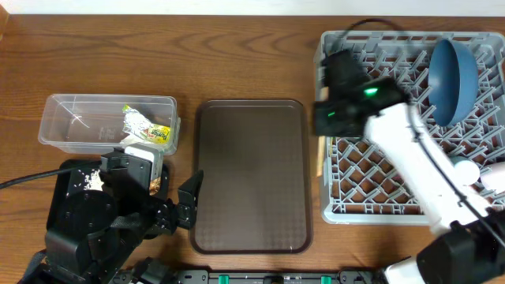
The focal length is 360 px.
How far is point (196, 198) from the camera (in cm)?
52.8
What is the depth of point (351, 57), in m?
0.587
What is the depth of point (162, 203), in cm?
46.1
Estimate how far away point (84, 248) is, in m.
0.352
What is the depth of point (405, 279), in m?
0.613
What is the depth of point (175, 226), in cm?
49.8
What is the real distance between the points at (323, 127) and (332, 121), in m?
0.030
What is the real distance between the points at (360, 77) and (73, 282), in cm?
49.0
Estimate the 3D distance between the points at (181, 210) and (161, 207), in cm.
3.4
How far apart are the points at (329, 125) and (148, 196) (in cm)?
37.7
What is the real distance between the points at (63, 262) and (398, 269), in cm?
53.1
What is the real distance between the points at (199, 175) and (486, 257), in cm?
39.1
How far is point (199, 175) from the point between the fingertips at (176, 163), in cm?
5.7
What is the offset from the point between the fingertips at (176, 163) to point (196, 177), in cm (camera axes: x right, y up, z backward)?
3.8, -1.8, 4.6
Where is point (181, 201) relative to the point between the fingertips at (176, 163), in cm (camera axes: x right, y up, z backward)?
2.2, -4.7, 7.2
